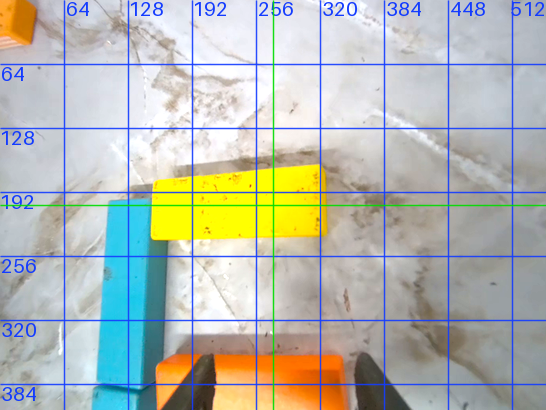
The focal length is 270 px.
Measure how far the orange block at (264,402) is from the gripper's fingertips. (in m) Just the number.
0.030

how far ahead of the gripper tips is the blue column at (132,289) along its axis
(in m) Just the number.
0.043

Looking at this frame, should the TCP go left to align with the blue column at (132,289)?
yes

